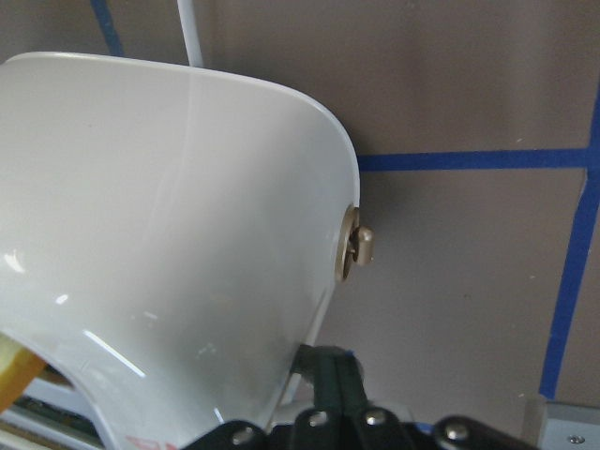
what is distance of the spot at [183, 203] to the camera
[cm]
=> ~14.1cm
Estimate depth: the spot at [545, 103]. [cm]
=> ~19.4cm
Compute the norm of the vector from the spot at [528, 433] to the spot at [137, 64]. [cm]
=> ~36.3cm
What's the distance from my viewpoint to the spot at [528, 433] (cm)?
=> ~32.5cm
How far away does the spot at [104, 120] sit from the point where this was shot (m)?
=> ~0.177m
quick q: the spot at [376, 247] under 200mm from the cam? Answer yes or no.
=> No
